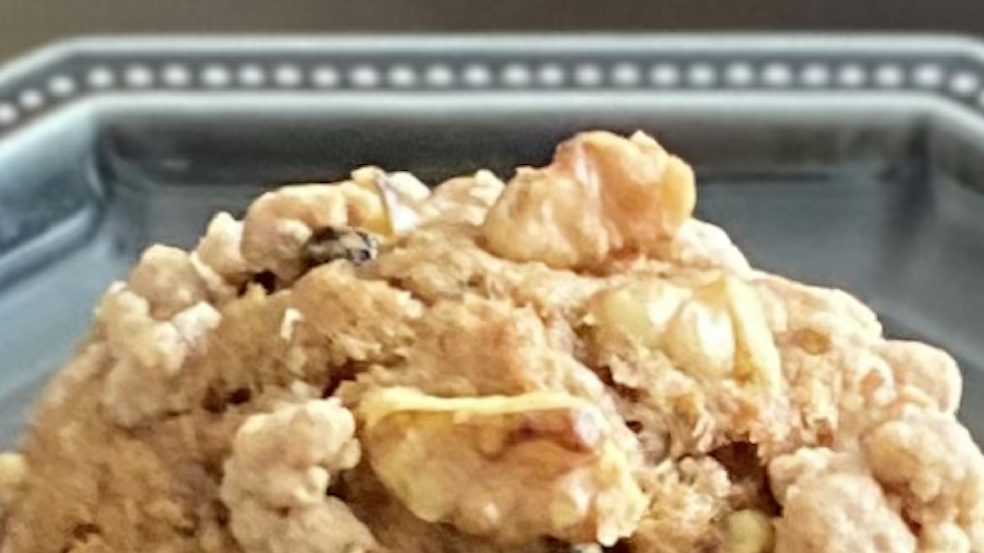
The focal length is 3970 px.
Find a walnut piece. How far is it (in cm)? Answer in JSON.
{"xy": [506, 465], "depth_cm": 28.9}
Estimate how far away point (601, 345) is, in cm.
29.9
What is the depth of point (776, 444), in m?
0.30
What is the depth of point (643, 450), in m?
0.30
